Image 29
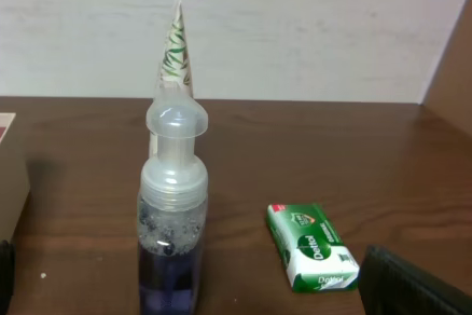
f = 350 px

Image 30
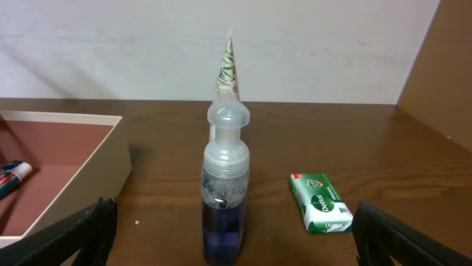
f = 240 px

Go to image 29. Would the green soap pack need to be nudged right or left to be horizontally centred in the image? left
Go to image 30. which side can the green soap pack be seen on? right
